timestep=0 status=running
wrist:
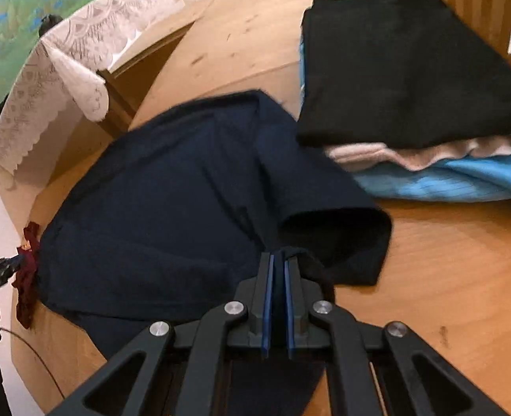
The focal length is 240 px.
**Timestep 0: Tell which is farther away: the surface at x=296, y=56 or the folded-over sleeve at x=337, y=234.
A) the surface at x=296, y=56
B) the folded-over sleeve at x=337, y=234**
A

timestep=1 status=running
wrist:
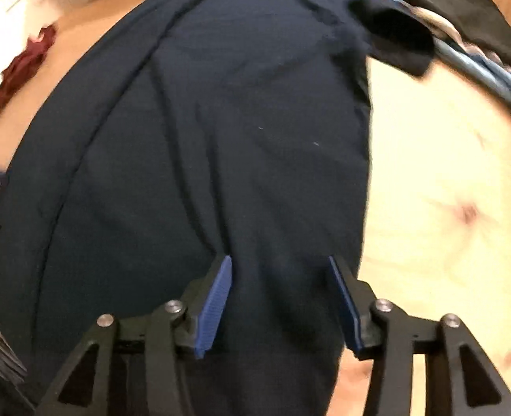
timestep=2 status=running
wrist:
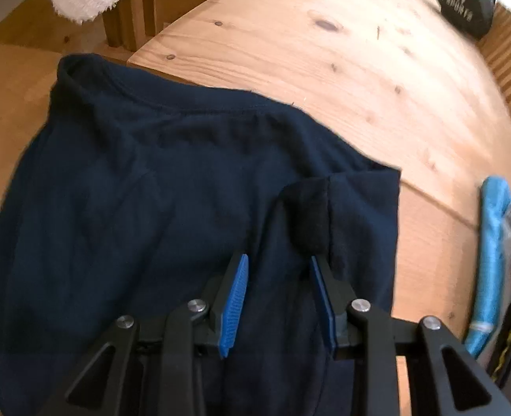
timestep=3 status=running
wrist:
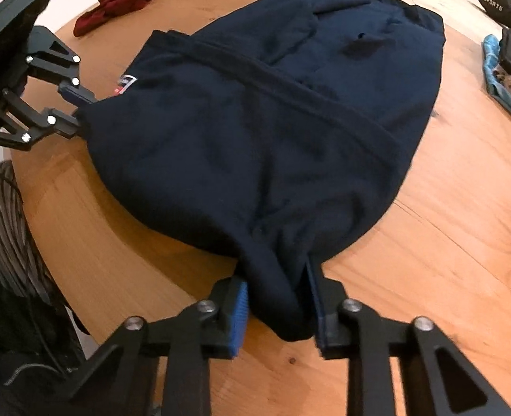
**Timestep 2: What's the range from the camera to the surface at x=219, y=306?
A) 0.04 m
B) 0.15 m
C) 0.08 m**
C

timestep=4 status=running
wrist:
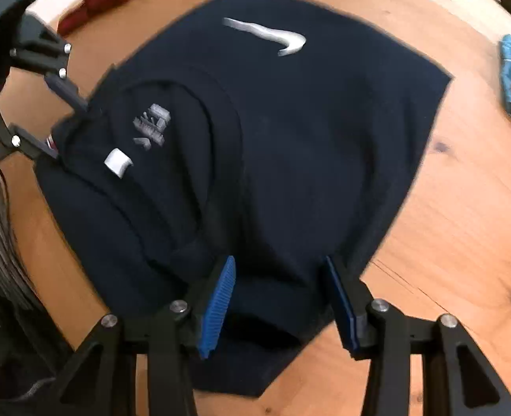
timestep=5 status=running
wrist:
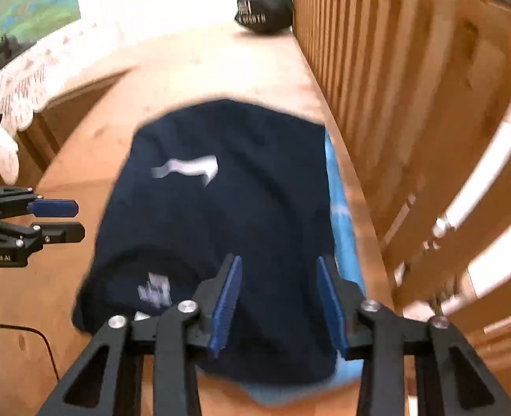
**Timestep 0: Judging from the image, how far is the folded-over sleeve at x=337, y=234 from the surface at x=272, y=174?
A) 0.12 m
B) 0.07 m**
B

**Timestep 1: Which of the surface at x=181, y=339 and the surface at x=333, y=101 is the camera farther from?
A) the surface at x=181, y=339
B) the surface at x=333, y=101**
B

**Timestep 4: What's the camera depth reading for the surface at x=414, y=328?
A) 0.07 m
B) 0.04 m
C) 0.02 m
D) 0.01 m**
A

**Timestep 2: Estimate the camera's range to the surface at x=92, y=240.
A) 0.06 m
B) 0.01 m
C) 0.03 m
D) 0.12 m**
D

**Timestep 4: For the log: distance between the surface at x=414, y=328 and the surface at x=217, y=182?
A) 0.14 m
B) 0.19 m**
A

